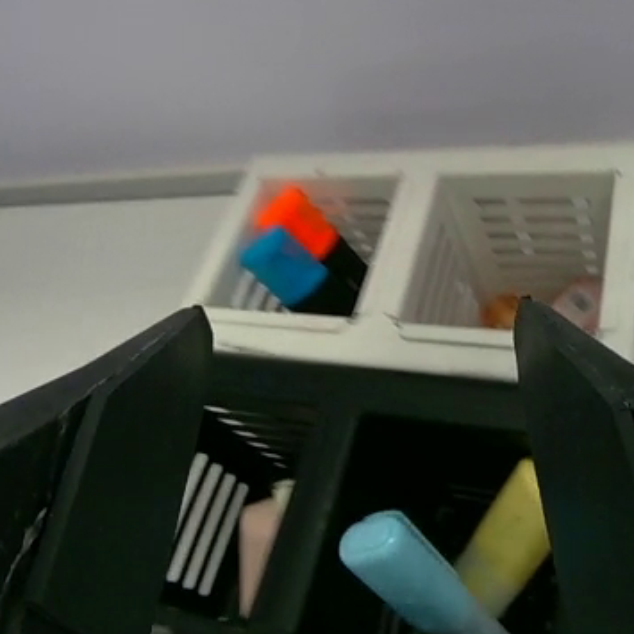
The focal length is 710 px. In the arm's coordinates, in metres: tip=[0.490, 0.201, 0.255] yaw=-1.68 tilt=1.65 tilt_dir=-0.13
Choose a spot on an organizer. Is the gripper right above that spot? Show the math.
Organizer: pixel (456, 229)
Going straight down, the gripper lands at: (491, 535)
Error right in the image: about -0.001 m
Error up in the image: about 0.135 m
Image right, in the arm's axes = (cos(yaw), sin(yaw)) = (cos(-1.68), sin(-1.68)) = (-0.109, -0.994)
Image up, in the arm's axes = (-sin(yaw), cos(yaw)) = (0.994, -0.109)
Move = error right * image right + error up * image up = -0.001 * (-0.109, -0.994) + 0.135 * (0.994, -0.109) = (0.134, -0.014) m
Goal = tip + move = (0.490, 0.201) + (0.134, -0.014) = (0.624, 0.187) m
Distance to move = sqrt(0.134^2 + (-0.014)^2) = 0.135 m
Lined up (within 0.02 m)? 0.135 >= 0.02, so no
